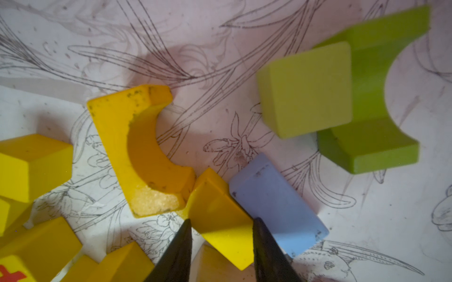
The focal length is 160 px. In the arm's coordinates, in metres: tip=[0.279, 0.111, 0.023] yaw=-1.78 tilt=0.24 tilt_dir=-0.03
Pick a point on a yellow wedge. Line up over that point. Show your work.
Yellow wedge: pixel (215, 209)
Where the gripper would land: (223, 227)
Error right in the picture ≈ -0.004 m
Error up in the picture ≈ 0.010 m
Picture right, in the arm's axes = (cos(yaw), sin(yaw)) = (cos(-1.78), sin(-1.78)) = (-0.208, -0.978)
Picture up, in the arm's axes = (-sin(yaw), cos(yaw)) = (0.978, -0.208)
Move = error right · picture right + error up · picture up = -0.004 · (-0.208, -0.978) + 0.010 · (0.978, -0.208) = (0.011, 0.002) m
Target = tip + move = (0.279, 0.111) + (0.011, 0.002) = (0.290, 0.113) m
Length of the move = √(0.011² + 0.002²) = 0.011 m
Lined up before moving (within 0.02 m)? 0.011 < 0.02, so yes
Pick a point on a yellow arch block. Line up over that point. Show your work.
Yellow arch block: pixel (144, 151)
Where the gripper would land: (223, 227)
Error right in the picture ≈ -0.042 m
Error up in the picture ≈ 0.045 m
Picture right, in the arm's axes = (cos(yaw), sin(yaw)) = (cos(-1.78), sin(-1.78)) = (-0.208, -0.978)
Picture up, in the arm's axes = (-sin(yaw), cos(yaw)) = (0.978, -0.208)
Move = error right · picture right + error up · picture up = -0.042 · (-0.208, -0.978) + 0.045 · (0.978, -0.208) = (0.053, 0.032) m
Target = tip + move = (0.279, 0.111) + (0.053, 0.032) = (0.332, 0.143) m
Length of the move = √(0.053² + 0.032²) = 0.062 m
Lined up before moving (within 0.02 m)? 0.062 ≥ 0.02, so no
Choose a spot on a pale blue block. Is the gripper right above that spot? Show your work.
Pale blue block: pixel (276, 202)
Where the gripper would land: (223, 227)
Error right in the picture ≈ 0.031 m
Error up in the picture ≈ 0.016 m
Picture right, in the arm's axes = (cos(yaw), sin(yaw)) = (cos(-1.78), sin(-1.78)) = (-0.208, -0.978)
Picture up, in the arm's axes = (-sin(yaw), cos(yaw)) = (0.978, -0.208)
Move = error right · picture right + error up · picture up = 0.031 · (-0.208, -0.978) + 0.016 · (0.978, -0.208) = (0.009, -0.034) m
Target = tip + move = (0.279, 0.111) + (0.009, -0.034) = (0.288, 0.077) m
Length of the move = √(0.009² + (-0.034)²) = 0.035 m
Lined up (within 0.02 m)? 0.035 ≥ 0.02, so no
